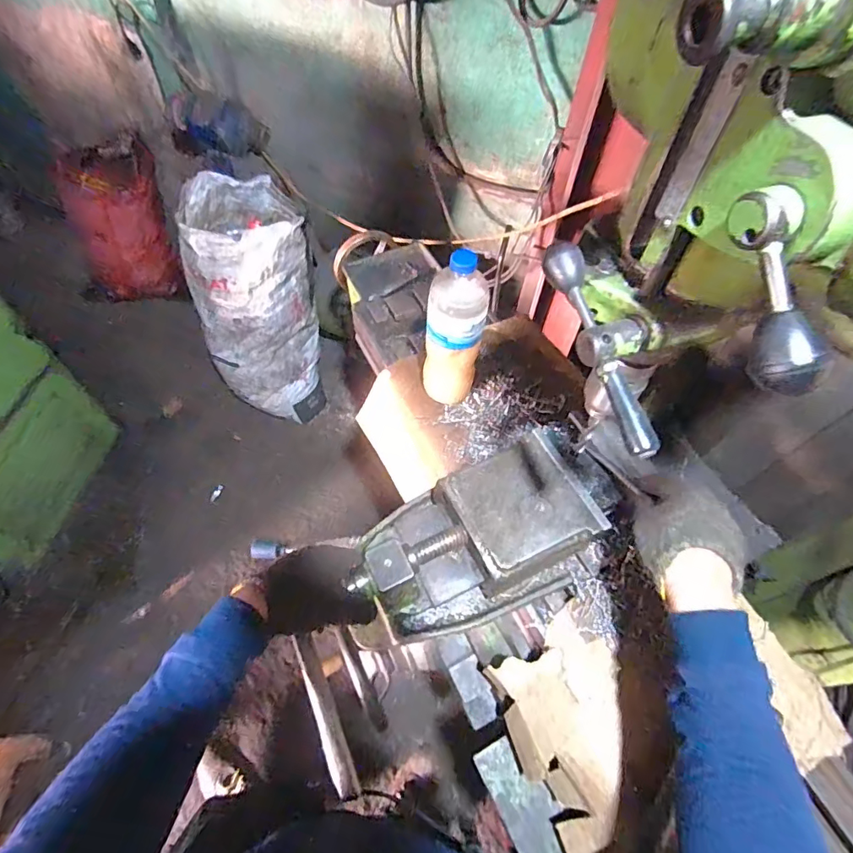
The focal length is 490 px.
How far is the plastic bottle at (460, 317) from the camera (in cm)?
68.0
